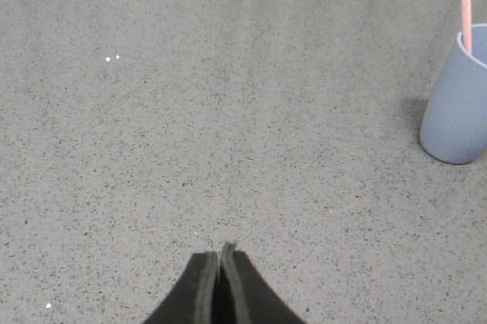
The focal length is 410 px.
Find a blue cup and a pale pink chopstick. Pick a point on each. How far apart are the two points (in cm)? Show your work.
Blue cup: at (454, 125), depth ≈ 35.6 cm
Pale pink chopstick: at (468, 31), depth ≈ 32.9 cm
Offset across the image ≈ 7.1 cm
Depth offset = 35.6 - 32.9 = 2.7 cm
Distance = √(offset across the image² + depth offset²) = √(7.1² + 2.7²) = 7.6 cm
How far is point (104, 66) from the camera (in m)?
0.460
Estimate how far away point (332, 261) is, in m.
0.316
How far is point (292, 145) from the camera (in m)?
0.395
